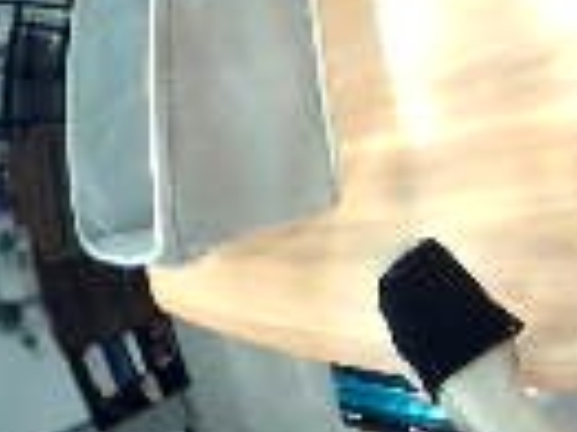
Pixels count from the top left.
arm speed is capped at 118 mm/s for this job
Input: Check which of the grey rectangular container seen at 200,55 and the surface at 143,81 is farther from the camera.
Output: The surface at 143,81.
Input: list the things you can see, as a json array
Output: ["grey rectangular container", "wooden table", "black gripper tip", "dark shelving", "shiny blue object"]
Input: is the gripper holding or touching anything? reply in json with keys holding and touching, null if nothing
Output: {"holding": null, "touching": null}
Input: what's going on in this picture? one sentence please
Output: a wrist camera looks at a light wooden surface with a grey rectangular container on it, a black-tipped gripper part at the lower right and some dark shelving in the background.
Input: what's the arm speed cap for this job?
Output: the arm speed is capped at 118 mm/s.
